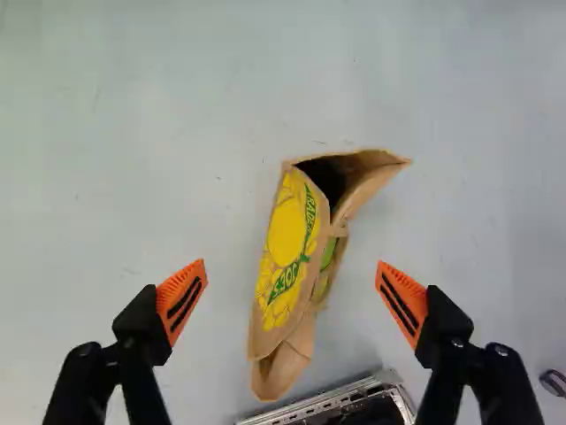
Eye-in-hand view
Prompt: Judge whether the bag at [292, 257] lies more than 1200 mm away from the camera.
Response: no

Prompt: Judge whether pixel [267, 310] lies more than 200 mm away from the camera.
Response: yes

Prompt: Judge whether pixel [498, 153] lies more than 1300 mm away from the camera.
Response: no

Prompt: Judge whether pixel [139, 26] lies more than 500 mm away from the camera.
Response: yes

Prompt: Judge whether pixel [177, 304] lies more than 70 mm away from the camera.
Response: yes

